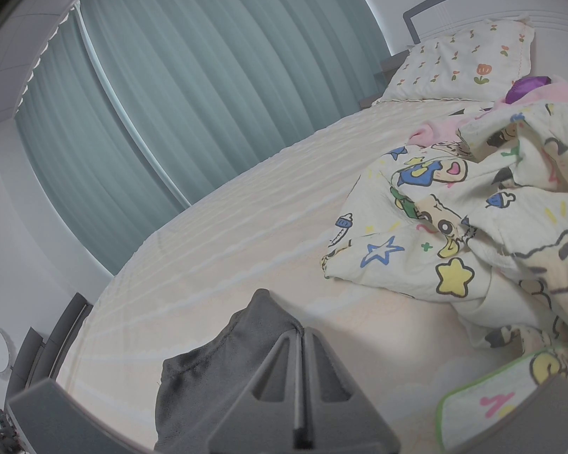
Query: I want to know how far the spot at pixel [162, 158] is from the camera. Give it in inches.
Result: about 45.2 in
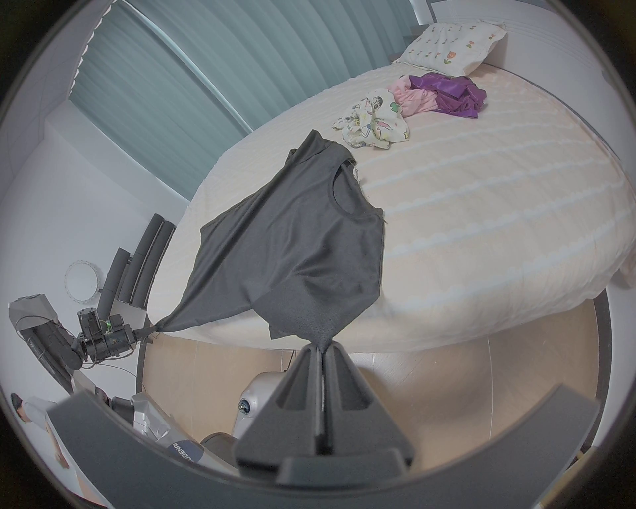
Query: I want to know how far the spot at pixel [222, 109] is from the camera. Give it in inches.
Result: about 47.2 in
